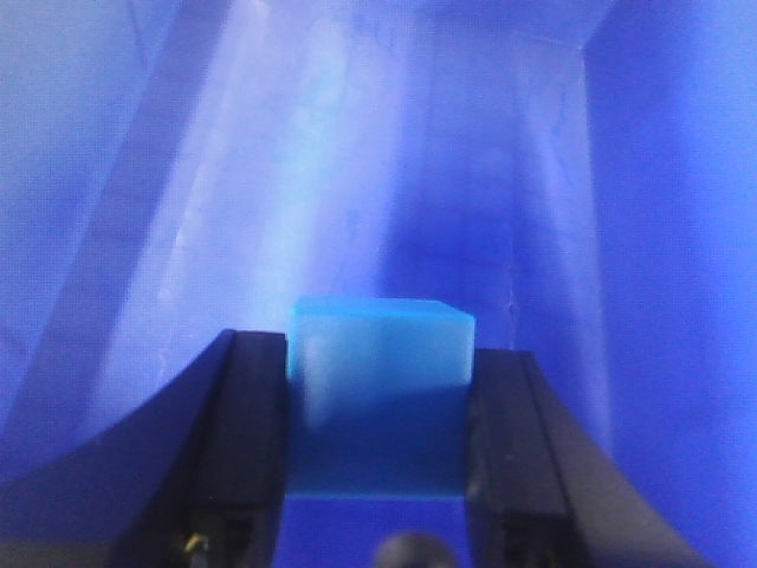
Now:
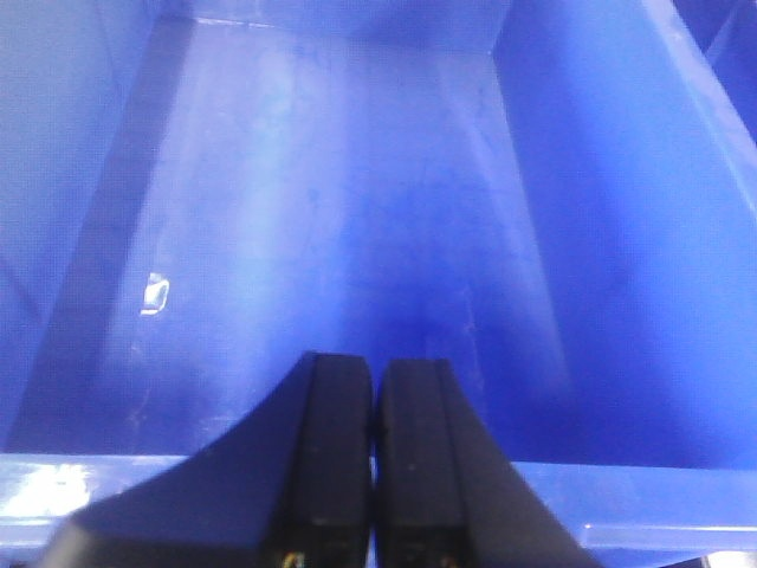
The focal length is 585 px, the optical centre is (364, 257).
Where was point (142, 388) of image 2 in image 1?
hidden
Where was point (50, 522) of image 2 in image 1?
out of view
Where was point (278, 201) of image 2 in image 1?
[311, 221]
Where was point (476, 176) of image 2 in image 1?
[542, 211]
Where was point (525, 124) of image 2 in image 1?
[612, 157]
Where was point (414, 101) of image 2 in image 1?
[483, 103]
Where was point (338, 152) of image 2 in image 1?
[387, 162]
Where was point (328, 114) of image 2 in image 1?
[381, 110]
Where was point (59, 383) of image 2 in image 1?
[42, 428]
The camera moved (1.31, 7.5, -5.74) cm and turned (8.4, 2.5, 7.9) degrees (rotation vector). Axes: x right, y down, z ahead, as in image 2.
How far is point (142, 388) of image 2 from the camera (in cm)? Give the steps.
Match in image 1: hidden, so can't triangulate
Depth ≈ 32.1 cm
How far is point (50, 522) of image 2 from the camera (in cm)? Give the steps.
Match in image 1: out of view, so can't triangulate
Depth ≈ 13.5 cm
